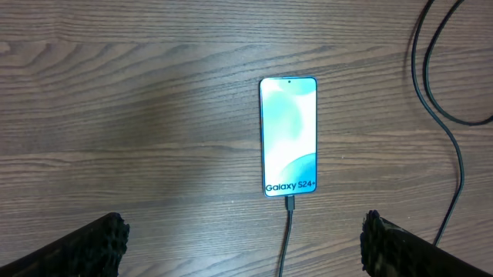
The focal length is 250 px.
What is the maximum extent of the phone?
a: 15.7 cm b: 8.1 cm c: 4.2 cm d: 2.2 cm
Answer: a
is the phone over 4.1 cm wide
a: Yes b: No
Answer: a
